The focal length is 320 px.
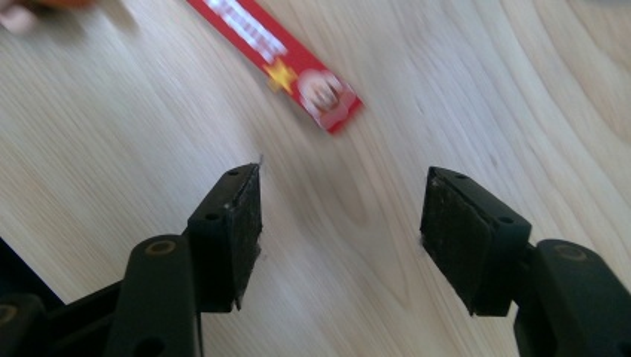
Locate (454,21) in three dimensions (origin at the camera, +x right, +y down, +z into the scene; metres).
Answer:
(0.053, -0.060, 0.123)

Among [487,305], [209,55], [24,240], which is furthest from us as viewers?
[24,240]

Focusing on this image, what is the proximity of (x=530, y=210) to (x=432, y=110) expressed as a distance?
0.220 feet

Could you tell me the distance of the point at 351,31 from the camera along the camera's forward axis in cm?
12.2

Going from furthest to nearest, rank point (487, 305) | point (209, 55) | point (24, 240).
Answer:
point (24, 240) > point (209, 55) > point (487, 305)

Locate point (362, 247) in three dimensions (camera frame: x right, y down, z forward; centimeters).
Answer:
(2.2, 3.2, 14.7)

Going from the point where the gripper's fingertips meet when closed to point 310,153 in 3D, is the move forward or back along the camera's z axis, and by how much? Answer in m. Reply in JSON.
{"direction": "forward", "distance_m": 0.022}

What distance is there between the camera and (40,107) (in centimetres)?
12.6

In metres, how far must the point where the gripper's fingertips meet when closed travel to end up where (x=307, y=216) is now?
0.033

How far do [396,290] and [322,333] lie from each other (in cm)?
4.3

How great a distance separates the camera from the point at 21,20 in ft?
0.383

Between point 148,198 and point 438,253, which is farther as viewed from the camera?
point 148,198

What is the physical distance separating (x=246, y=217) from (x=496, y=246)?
0.197 feet

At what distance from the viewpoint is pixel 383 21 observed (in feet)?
0.400

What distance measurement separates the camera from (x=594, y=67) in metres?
0.130

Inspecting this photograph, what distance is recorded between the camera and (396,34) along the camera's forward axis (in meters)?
0.123

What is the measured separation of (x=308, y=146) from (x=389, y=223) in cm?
5.0

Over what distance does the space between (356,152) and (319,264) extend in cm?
5.4

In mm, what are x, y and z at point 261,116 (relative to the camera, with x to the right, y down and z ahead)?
(-21, -25, 129)

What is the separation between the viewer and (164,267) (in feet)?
0.205

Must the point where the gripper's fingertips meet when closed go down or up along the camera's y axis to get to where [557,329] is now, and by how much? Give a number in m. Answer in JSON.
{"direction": "down", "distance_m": 0.019}

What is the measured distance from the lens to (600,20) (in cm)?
12.4

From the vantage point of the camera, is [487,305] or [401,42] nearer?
[487,305]

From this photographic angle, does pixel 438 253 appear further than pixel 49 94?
No

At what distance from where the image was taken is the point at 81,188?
0.136m

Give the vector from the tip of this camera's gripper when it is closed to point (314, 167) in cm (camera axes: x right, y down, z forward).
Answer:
(-0.9, -1.1, 2.4)
